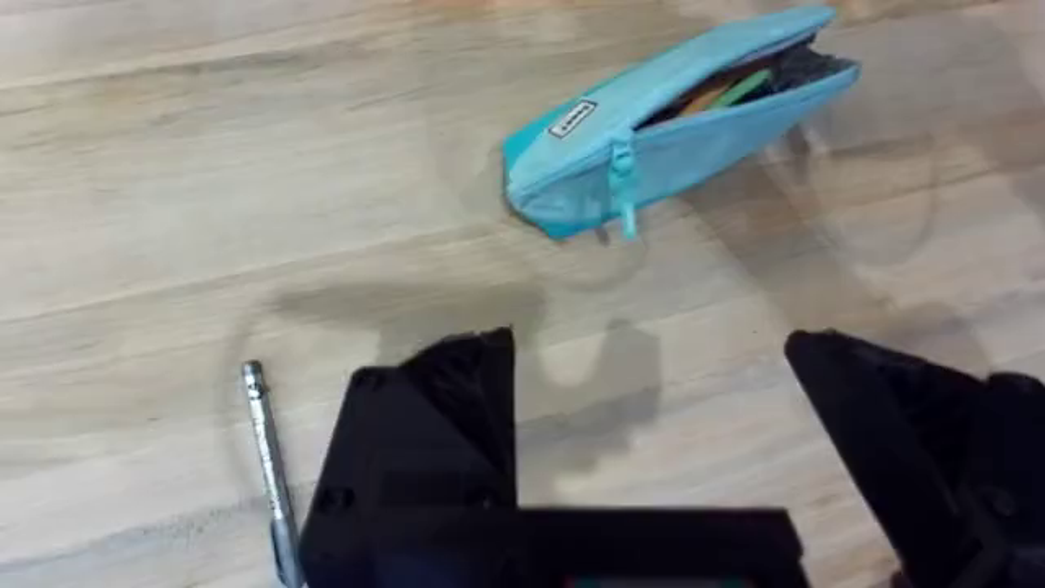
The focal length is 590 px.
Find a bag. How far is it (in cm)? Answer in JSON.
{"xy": [670, 133], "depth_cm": 33.3}
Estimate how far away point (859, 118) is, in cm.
45.7
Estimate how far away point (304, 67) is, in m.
0.388
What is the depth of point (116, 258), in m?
0.363
